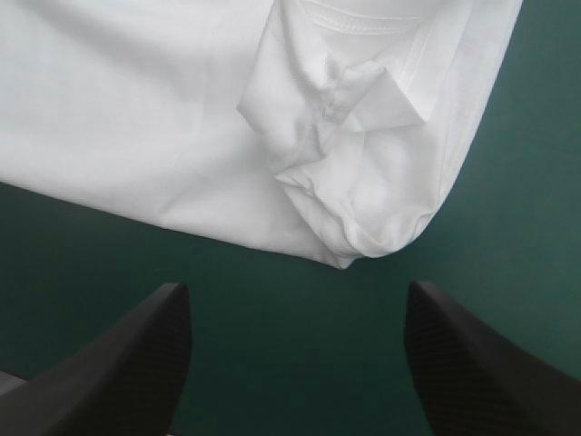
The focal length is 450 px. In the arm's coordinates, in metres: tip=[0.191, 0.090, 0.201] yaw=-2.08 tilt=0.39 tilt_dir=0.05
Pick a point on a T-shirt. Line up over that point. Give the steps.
T-shirt: at (354, 228)
Where the gripper would land: (335, 255)
Gap right in the image ≈ 0.009 m
Gap up in the image ≈ 0.014 m
Image right, in the arm's axes = (cos(yaw), sin(yaw)) = (cos(-2.08), sin(-2.08)) = (-0.487, -0.873)
Image up, in the arm's axes = (-sin(yaw), cos(yaw)) = (0.873, -0.487)
Move = gap right × image right + gap up × image up = 0.009 × (-0.487, -0.873) + 0.014 × (0.873, -0.487) = (0.008, -0.015) m
Target = tip + move = (0.191, 0.090) + (0.008, -0.015) = (0.199, 0.075) m
Length of the move = √(0.008² + (-0.015)²) = 0.017 m
Lined up before the move (within 0.02 m)? 0.017 < 0.02, so yes
